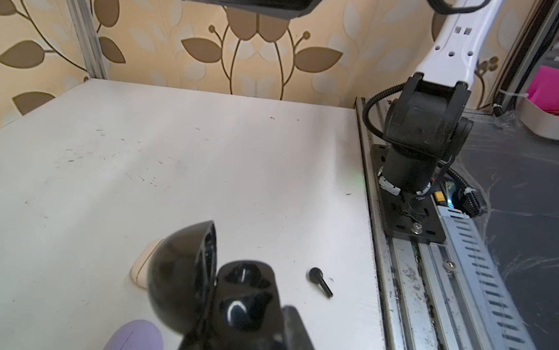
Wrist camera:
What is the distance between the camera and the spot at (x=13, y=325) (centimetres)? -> 24.8 centimetres.
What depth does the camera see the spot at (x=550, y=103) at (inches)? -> 24.3 inches.
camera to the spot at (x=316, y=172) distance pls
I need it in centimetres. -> 46.2 centimetres.
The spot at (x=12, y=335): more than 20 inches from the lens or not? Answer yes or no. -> No.
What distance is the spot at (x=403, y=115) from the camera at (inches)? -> 13.2 inches.
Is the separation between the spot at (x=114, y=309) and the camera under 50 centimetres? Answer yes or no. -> Yes.
